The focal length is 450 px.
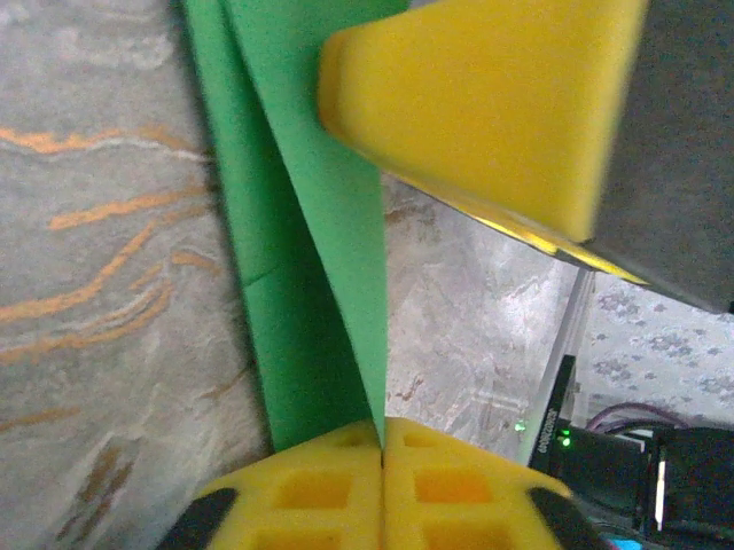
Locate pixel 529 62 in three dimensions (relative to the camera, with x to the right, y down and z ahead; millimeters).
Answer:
(19, -25, 53)

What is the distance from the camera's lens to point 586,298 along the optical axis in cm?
51.4

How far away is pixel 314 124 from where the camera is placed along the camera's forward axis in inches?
2.80

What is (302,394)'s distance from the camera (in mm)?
79

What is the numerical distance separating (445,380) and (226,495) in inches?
3.98

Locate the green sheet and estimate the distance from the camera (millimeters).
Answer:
[304,241], 74 millimeters

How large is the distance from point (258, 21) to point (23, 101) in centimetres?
3.1

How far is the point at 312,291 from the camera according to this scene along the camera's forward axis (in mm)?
77

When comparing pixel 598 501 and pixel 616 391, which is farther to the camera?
pixel 616 391

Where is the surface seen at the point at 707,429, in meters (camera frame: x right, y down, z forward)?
(0.227, 0.104, 0.301)

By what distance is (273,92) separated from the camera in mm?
63

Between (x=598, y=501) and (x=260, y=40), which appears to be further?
(x=598, y=501)

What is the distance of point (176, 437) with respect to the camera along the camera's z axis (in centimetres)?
6.3

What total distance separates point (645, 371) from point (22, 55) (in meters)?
0.72

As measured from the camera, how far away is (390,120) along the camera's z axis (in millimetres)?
62

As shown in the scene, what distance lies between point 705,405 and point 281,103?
0.72 meters

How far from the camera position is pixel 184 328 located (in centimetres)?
6.2

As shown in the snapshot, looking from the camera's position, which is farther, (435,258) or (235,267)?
(435,258)
